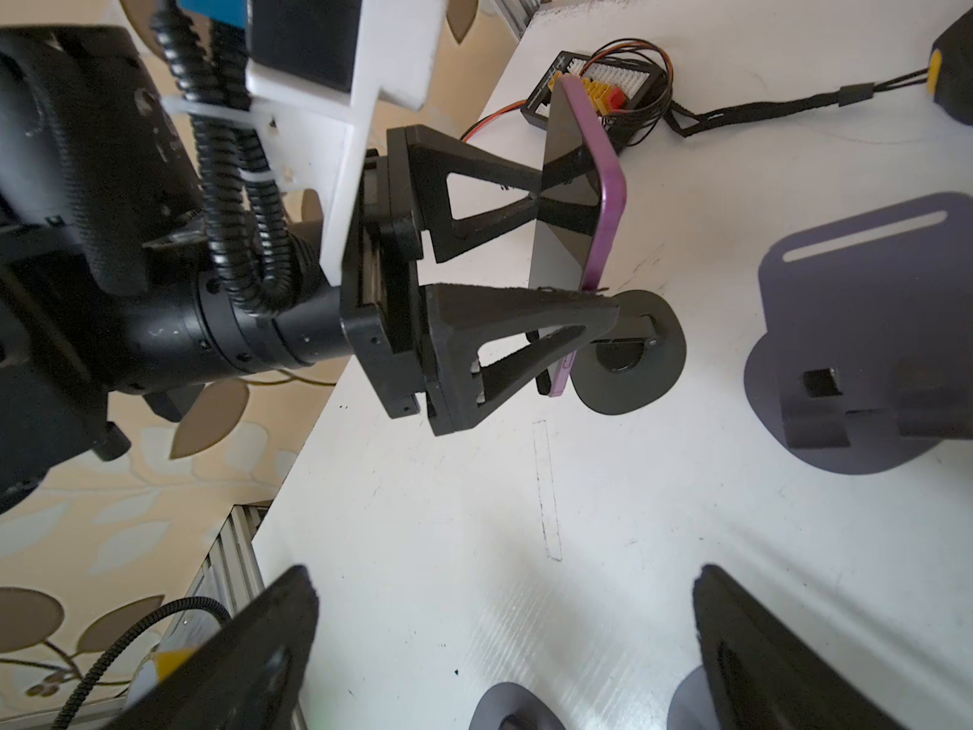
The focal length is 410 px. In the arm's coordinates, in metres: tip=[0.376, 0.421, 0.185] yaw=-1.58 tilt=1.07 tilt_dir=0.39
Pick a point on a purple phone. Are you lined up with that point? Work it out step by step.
Purple phone: at (585, 188)
Spot straight below the gripper: (687, 579)
Error right in the image ~ 0.025 m (measured parallel to the ground, though from here the point appears left of the landing spot)
Error up in the image ~ 0.121 m
Image right, in the arm's axes = (cos(yaw), sin(yaw)) = (cos(-1.58), sin(-1.58)) = (-0.009, -1.000)
Image up, in the arm's axes = (-sin(yaw), cos(yaw)) = (1.000, -0.009)
Move = error right * image right + error up * image up = 0.025 * (-0.009, -1.000) + 0.121 * (1.000, -0.009) = (0.121, -0.026) m
Goal = tip + move = (0.376, 0.421) + (0.121, -0.026) = (0.497, 0.395) m
Length of the move = sqrt(0.121**2 + (-0.026)**2) = 0.124 m
Lined up (within 0.02 m)? 0.124 >= 0.02, so no
